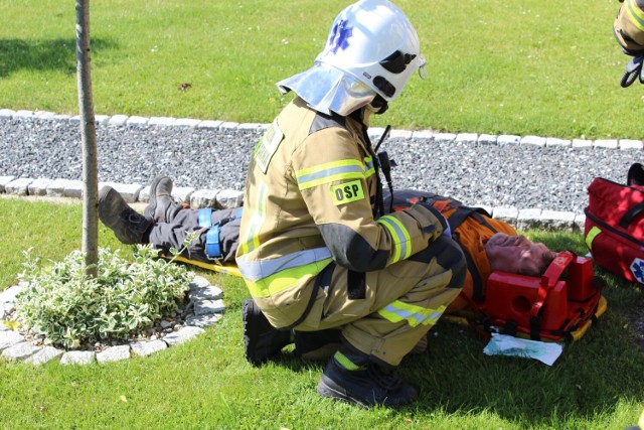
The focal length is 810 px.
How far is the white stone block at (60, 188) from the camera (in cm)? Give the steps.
Edge pixels: (46, 194), (70, 180)
Real span ≈ 21.9 cm
Apparent span = sqrt((70 - 46)^2 + (194 - 180)^2) = 28 px
Depth = focal length * real span / apparent span = 810 * 21.9 / 28 = 633.5 cm
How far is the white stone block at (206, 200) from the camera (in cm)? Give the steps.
Edge pixels: (189, 199), (216, 199)
Real span ≈ 19.8 cm
Apparent span = 216 - 189 = 27 px
Depth = focal length * real span / apparent span = 810 * 19.8 / 27 = 594.0 cm
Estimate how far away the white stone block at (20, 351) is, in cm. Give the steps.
Edge pixels: (0, 355), (41, 348)
Real span ≈ 21.5 cm
Apparent span = sqrt((41 - 0)^2 + (355 - 348)^2) = 42 px
Depth = focal length * real span / apparent span = 810 * 21.5 / 42 = 414.6 cm
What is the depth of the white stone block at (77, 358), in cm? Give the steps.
Edge pixels: (60, 358), (95, 358)
Real span ≈ 17.8 cm
Apparent span = 95 - 60 = 35 px
Depth = focal length * real span / apparent span = 810 * 17.8 / 35 = 411.9 cm
